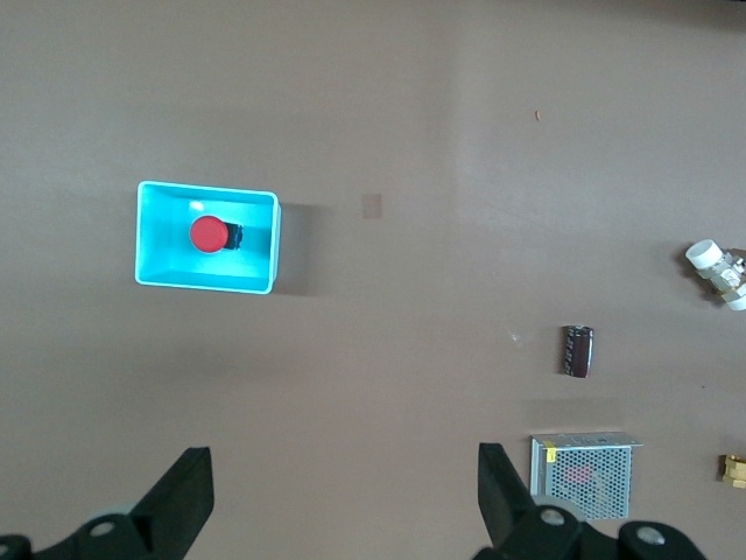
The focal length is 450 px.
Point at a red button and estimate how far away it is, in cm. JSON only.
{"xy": [208, 232], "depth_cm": 46.5}
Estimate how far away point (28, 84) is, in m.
0.517
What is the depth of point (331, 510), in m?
0.589
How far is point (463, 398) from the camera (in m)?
0.583
